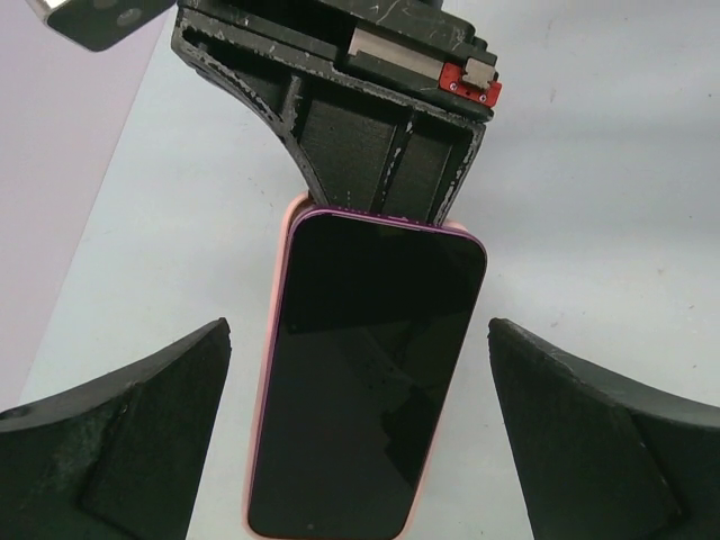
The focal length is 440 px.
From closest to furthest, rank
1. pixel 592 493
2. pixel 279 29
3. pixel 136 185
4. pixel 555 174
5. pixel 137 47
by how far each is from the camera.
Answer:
pixel 592 493 → pixel 279 29 → pixel 555 174 → pixel 136 185 → pixel 137 47

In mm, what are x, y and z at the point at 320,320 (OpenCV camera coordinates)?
(-15, 16, 154)

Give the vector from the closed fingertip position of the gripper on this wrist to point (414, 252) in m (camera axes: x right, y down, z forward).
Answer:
(0.019, -0.025, 0.001)

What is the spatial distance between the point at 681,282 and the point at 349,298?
20.2 cm

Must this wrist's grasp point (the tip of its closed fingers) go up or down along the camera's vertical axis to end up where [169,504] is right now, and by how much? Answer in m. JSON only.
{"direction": "down", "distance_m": 0.037}

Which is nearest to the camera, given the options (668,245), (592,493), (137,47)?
(592,493)

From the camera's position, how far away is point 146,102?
56.6cm

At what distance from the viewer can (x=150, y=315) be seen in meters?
0.45

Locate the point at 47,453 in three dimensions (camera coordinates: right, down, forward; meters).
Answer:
(-0.046, 0.026, 0.063)

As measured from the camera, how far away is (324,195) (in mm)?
152

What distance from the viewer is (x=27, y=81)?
49.0cm

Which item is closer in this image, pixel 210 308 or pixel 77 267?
pixel 210 308

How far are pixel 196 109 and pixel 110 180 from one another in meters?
0.15

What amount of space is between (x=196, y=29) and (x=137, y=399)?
10.3cm

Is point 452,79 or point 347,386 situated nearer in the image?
point 452,79

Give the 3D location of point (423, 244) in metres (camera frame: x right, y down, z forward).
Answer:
(0.020, -0.010, 0.150)

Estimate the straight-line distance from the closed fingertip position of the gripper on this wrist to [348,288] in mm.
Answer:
13

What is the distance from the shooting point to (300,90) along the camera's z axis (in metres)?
0.14

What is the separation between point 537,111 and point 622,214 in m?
0.10

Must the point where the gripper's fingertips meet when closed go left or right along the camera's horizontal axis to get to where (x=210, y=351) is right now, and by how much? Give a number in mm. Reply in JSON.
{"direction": "left", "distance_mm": 44}

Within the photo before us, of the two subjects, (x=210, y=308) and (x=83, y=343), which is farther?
(x=83, y=343)

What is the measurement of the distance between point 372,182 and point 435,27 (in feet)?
0.17

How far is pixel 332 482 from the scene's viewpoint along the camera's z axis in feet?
0.58

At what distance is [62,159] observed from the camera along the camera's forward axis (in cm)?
52.8

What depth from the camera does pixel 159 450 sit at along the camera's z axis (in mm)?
97

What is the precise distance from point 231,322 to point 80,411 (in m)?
0.32

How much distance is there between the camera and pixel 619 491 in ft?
0.24
